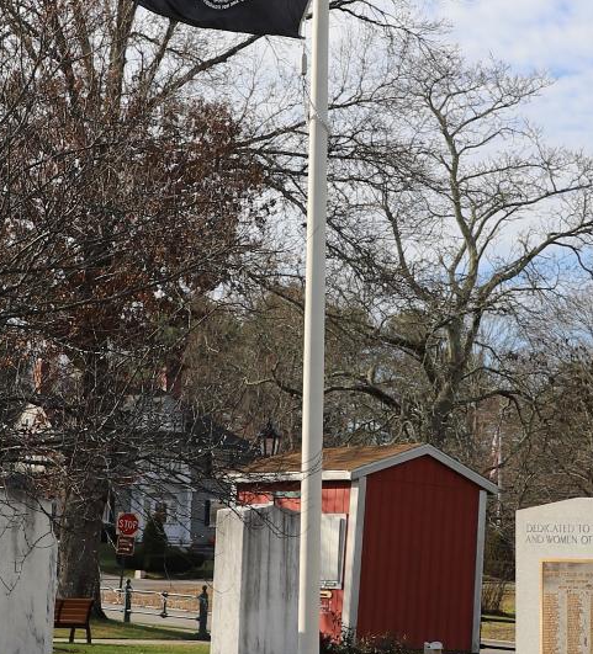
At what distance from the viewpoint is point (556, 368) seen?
4431cm

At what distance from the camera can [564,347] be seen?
4080 cm

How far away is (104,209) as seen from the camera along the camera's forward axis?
29.1ft

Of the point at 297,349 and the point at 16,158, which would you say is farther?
the point at 297,349

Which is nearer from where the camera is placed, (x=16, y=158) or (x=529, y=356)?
(x=16, y=158)

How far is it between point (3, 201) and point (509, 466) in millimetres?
43217

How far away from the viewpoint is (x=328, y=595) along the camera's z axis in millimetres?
23715

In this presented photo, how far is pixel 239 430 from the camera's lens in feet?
72.4

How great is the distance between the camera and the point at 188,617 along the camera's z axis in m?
34.6

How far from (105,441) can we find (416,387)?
3294 cm

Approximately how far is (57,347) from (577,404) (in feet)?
120

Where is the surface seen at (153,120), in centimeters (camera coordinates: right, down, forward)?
(-209, -303, 2084)

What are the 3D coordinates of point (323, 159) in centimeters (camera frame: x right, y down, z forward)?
(25, -154, 1322)

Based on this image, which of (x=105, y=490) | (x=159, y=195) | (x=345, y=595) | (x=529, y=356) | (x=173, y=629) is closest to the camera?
(x=105, y=490)

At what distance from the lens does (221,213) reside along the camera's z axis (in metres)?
21.6

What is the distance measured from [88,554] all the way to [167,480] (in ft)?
63.5

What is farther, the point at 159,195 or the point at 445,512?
the point at 445,512

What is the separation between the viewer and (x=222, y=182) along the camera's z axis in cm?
2375

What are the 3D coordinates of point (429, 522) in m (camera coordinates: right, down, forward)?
(2.27, 3.35, 25.12)

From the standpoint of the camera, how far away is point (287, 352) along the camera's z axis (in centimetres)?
3879

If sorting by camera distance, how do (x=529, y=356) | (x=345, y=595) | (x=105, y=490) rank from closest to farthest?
(x=105, y=490) < (x=345, y=595) < (x=529, y=356)

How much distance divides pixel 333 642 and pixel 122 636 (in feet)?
36.0

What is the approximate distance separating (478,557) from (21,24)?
51.8ft
